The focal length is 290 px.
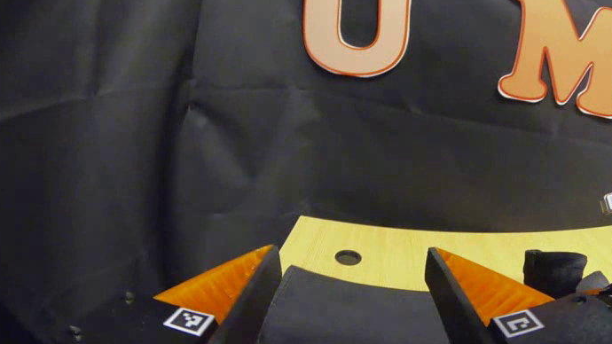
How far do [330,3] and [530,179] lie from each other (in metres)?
0.677

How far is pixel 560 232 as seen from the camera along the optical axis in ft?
1.756

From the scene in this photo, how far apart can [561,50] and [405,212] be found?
595mm

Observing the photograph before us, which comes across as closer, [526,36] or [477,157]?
[526,36]

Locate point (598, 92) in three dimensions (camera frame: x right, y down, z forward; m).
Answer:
(0.649, -0.173, 0.354)

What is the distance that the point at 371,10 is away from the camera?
0.507 meters

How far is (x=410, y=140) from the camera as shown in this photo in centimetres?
61.1

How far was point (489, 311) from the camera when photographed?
0.251ft

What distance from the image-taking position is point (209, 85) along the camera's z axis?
644mm

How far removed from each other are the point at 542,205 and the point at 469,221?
20.5 cm

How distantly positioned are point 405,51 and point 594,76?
0.469 metres

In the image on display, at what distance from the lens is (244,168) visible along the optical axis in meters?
0.740

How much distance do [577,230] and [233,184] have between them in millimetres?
997

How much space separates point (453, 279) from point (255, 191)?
0.689 metres

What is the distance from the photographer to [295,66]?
0.626 meters

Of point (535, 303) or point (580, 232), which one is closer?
point (535, 303)

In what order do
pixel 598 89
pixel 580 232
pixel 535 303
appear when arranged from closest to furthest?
pixel 535 303 < pixel 598 89 < pixel 580 232

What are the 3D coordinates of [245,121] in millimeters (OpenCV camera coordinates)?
(-154, -136, 685)

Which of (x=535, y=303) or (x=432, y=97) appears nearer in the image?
(x=535, y=303)

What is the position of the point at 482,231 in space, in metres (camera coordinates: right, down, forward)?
(0.453, 0.200, 0.636)

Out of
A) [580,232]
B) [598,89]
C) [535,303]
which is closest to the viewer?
[535,303]

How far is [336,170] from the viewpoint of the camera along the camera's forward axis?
731mm

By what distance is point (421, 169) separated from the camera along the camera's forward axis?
2.062 feet
